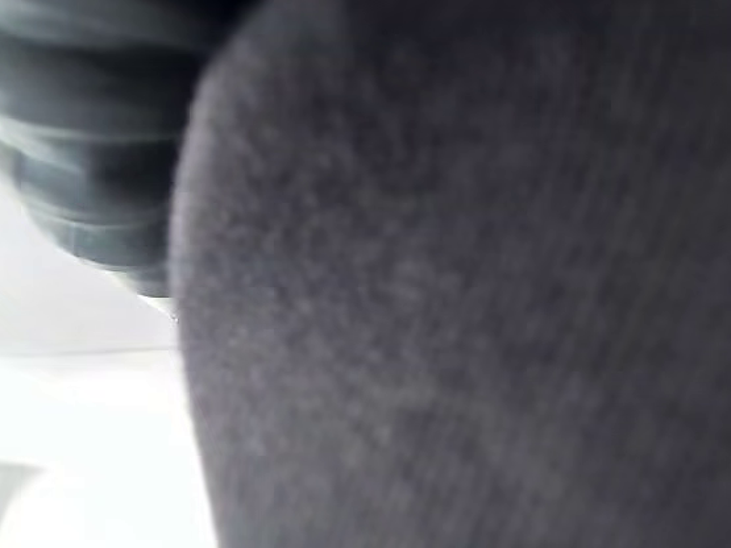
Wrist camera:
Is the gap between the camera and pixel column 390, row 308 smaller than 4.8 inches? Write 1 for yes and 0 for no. 1
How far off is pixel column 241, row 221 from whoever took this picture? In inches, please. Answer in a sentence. The camera is separated from pixel column 241, row 221 by 2.5 inches.
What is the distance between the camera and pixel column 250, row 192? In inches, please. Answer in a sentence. The distance between the lens and pixel column 250, row 192 is 2.5 inches.
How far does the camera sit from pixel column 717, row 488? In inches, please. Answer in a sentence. The distance between the lens and pixel column 717, row 488 is 3.0 inches.
